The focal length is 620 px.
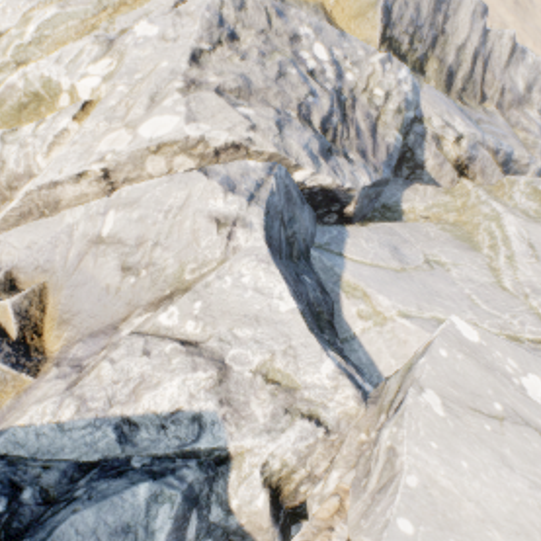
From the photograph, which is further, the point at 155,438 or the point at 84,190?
the point at 84,190

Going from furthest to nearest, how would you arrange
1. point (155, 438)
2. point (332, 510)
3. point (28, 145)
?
1. point (28, 145)
2. point (155, 438)
3. point (332, 510)

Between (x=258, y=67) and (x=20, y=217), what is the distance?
5.57 metres

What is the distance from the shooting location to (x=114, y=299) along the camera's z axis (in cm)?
884

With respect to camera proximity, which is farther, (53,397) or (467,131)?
(467,131)

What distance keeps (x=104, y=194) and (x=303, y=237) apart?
12.0 feet

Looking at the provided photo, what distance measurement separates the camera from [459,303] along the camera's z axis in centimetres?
1047

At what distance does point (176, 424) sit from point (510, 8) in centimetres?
6654

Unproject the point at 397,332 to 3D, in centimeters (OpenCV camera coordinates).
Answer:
(190, 96, 949)

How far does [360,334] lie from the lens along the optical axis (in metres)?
9.78

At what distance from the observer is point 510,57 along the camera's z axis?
26.3 metres

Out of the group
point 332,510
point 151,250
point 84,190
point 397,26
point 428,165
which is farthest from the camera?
point 397,26

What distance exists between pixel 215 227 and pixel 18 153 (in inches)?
205

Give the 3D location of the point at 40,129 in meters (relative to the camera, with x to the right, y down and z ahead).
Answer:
(-4.41, -2.66, 11.84)

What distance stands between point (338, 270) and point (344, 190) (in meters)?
2.61

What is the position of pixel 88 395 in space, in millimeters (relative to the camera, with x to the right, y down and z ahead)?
(-2101, 1450, 7078)

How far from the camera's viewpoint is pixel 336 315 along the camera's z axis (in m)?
10.3

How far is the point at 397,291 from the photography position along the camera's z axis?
10.5 meters

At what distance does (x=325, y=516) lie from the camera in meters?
5.47

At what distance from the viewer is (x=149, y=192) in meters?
9.74

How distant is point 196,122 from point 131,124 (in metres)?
1.22

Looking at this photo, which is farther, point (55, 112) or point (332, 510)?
point (55, 112)

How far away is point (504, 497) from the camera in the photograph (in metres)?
5.18
